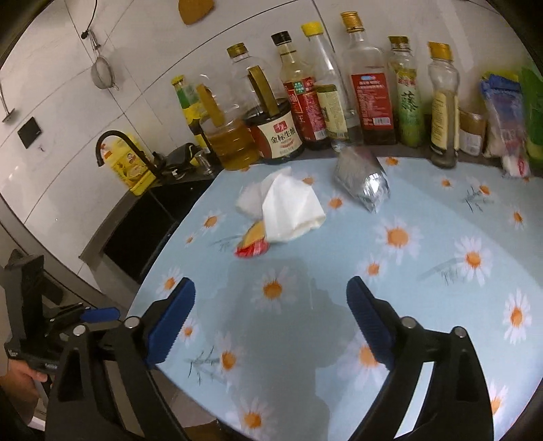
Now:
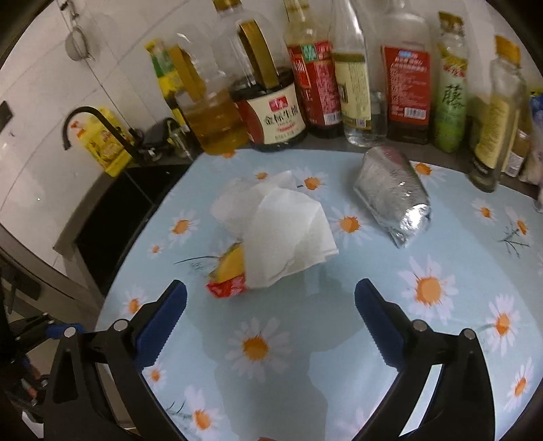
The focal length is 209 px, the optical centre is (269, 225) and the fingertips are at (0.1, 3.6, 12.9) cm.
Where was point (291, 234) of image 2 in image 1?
[293, 205]
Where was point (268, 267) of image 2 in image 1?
[280, 229]
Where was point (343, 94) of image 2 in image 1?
[325, 115]
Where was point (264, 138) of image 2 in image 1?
[272, 154]
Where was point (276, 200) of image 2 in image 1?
[281, 183]
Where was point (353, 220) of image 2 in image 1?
[338, 200]
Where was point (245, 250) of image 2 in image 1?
[263, 221]
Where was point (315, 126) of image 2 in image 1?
[309, 142]
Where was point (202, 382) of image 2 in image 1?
[230, 327]
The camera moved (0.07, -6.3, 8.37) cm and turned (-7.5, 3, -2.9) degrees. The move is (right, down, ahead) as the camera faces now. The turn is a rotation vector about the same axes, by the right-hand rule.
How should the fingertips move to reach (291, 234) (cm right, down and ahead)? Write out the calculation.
In image 1: (293, 205)
Lens distortion: small
Corrected for the turn = (293, 205) rotated by (7.5, -3, 2.9) degrees = (284, 178)
Disparity in y = 178 − 234 = -56 px
Pixels from centre = 178 − 225 = -47 px
Depth = (focal length × move down − pixels from centre × move ahead) / disparity = (209 × (-6.3) − (-47) × 8.37) / (-56) = (-1316.7 − (-393.39)) / (-56) = -923.31 / (-56) = 16.5 cm
Right of the camera = (x − centre x) × depth / focal length = (291 − 269) × 16.5 / 209 = 1.7 cm
Down from the camera = (y − centre y) × depth / focal length = (234 − 225) × 16.5 / 209 = 0.7 cm
From the fingertips = (right, down, depth) − fingertips = (1.7, 0.7, 16.5) − (0.1, 3.6, 12.9) = (1.6, -2.9, 3.6) cm
Would the fingertips close on that exact spot? no
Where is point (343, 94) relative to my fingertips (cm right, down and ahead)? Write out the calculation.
In image 1: (325, 115)
Lens distortion: too large to triangulate
Estimated depth ≈ 20.5 cm
Right of the camera ≈ 9.0 cm
Down from the camera ≈ -15.9 cm
From the fingertips = (right, down, depth) − fingertips = (9.0, -15.9, 20.5) − (0.1, 3.6, 12.9) = (8.9, -19.5, 7.6) cm
Would the fingertips close on that exact spot? no
